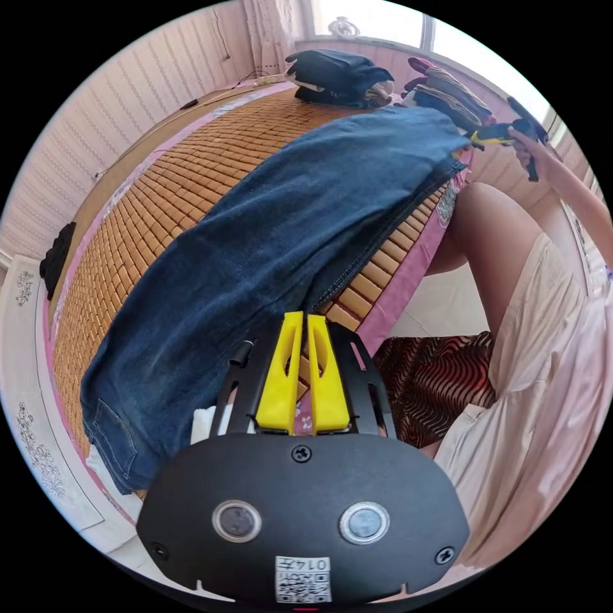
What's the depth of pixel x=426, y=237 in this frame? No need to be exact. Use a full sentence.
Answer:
The estimated depth of pixel x=426, y=237 from the camera is 249 millimeters.
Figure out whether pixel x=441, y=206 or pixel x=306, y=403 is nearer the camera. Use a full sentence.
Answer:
Comparing pixel x=306, y=403 and pixel x=441, y=206, the smaller distance from the camera belongs to pixel x=306, y=403.
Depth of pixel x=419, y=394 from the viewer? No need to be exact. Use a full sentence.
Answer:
The z-distance from the camera to pixel x=419, y=394 is 344 millimeters.
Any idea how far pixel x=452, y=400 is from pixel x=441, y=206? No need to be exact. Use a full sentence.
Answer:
The segment joining pixel x=452, y=400 and pixel x=441, y=206 has a length of 372 millimeters.
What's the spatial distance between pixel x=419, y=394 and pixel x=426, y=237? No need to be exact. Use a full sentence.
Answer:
The distance from pixel x=419, y=394 to pixel x=426, y=237 is 331 millimeters.
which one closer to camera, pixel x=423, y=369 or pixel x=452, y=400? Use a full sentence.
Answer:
Of pixel x=423, y=369 and pixel x=452, y=400, the lower depth value goes to pixel x=452, y=400.
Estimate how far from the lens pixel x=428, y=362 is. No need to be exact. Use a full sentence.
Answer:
The z-distance from the camera to pixel x=428, y=362 is 356 millimeters.
